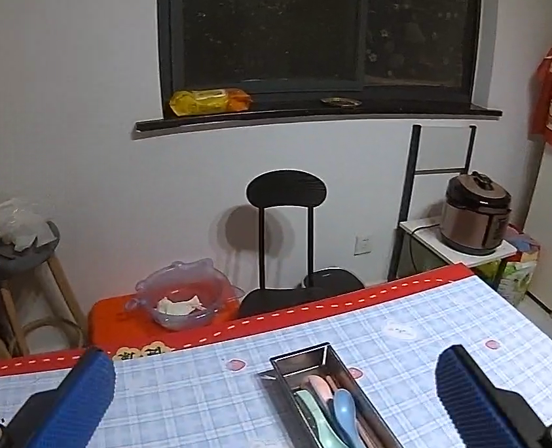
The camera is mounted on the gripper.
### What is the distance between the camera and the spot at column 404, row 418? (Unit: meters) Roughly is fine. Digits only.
0.5

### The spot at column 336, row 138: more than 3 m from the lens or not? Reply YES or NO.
NO

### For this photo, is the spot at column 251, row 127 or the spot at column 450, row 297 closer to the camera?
spot at column 450, row 297

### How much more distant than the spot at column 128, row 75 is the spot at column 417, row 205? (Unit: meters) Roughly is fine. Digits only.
0.6

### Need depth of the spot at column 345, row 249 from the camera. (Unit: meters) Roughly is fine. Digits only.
1.7

